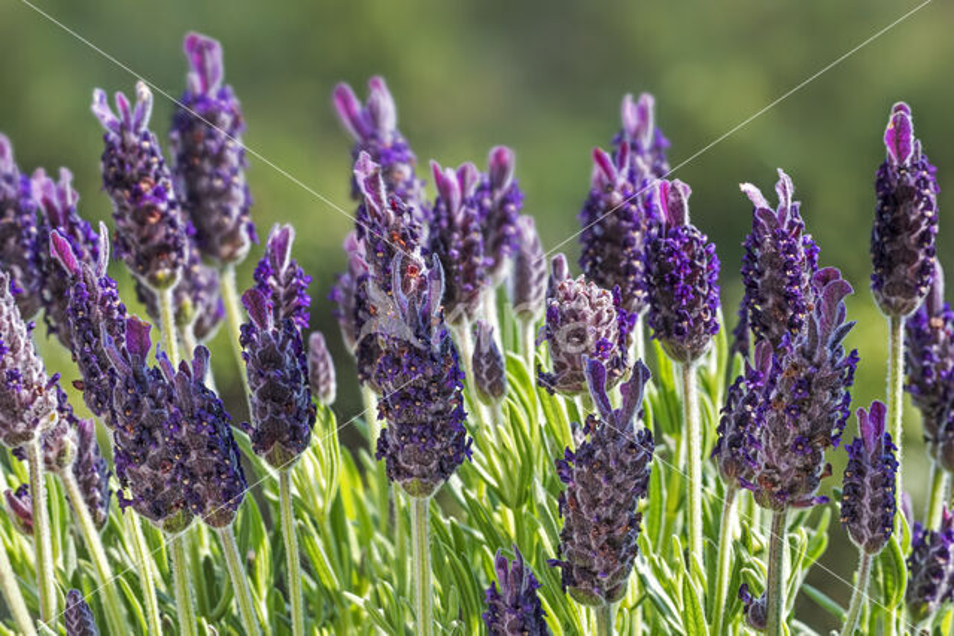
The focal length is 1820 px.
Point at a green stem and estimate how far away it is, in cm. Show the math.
Position in the image: (693, 459)
Endpoints: (689, 364), (699, 563)
Size in pixels = sqrt((699 - 689)^2 + (563 - 364)^2) = 199 px
True size: about 3.9 cm
Distance from the camera = focal length * true size / size in pixels = 1820 * 3.9 / 199 = 35.7 cm
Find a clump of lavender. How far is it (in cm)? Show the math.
Position in the image: (604, 493)
Endpoints: (589, 603), (637, 362)
Size in pixels = sqrt((637 - 589)^2 + (603 - 362)^2) = 246 px
True size: about 4.1 cm
Distance from the camera = focal length * true size / size in pixels = 1820 * 4.1 / 246 = 30.3 cm
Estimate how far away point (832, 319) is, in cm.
30.0
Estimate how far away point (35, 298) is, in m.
0.40
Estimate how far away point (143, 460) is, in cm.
31.3
